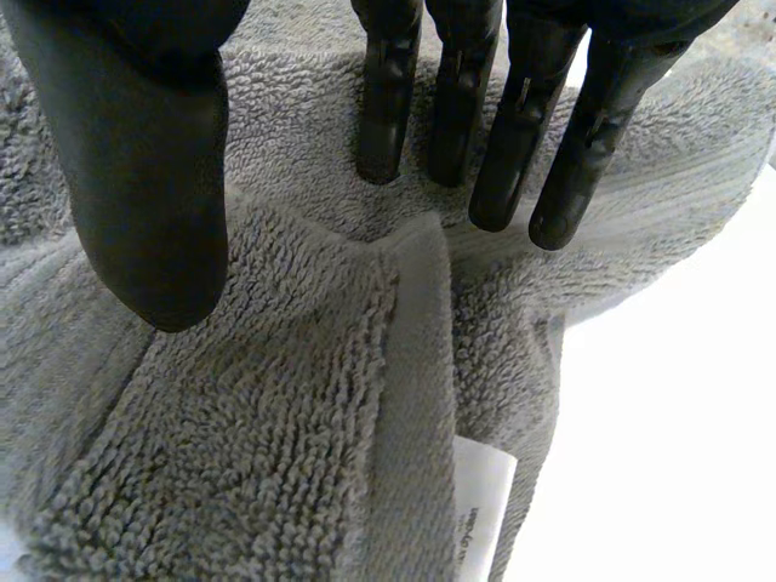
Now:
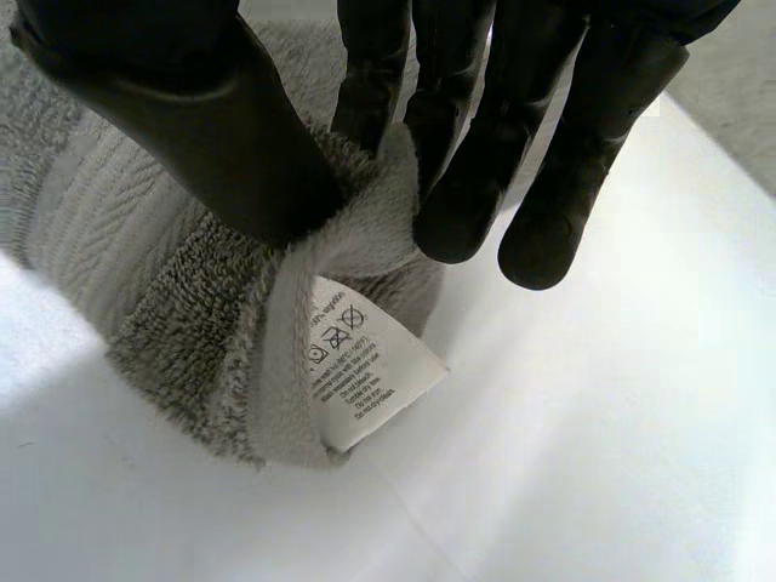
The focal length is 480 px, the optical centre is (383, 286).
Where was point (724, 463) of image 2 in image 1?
out of view
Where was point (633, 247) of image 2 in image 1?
[769, 376]
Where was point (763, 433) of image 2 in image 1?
out of view
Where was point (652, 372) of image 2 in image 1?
out of view
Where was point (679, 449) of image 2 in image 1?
out of view
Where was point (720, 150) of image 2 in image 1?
out of view
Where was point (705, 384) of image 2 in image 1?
out of view
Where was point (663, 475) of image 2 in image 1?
out of view
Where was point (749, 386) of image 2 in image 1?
out of view
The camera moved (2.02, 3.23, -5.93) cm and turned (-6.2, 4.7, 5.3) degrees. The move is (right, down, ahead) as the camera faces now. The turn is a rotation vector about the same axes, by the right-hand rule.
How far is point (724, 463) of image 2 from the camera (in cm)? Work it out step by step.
In image 1: out of view, so can't triangulate
Depth ≈ 32.4 cm
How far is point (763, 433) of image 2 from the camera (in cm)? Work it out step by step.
In image 1: out of view, so can't triangulate
Depth ≈ 34.9 cm
